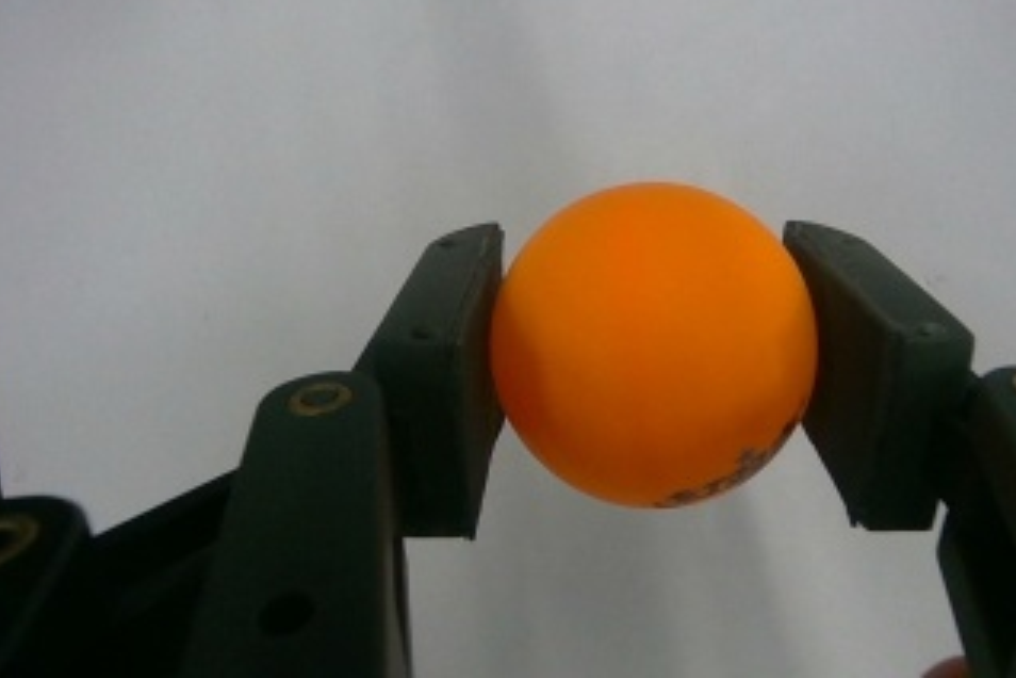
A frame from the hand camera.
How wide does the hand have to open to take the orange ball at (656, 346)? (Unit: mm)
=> 41 mm
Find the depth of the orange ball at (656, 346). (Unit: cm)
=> 8.0 cm
